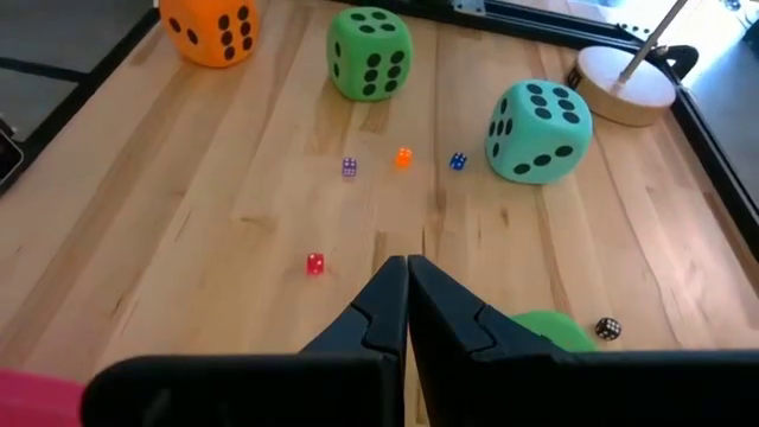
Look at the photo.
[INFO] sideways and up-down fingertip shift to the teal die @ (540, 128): 0.143 m right, 0.002 m up
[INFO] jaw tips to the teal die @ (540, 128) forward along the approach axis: 0.273 m
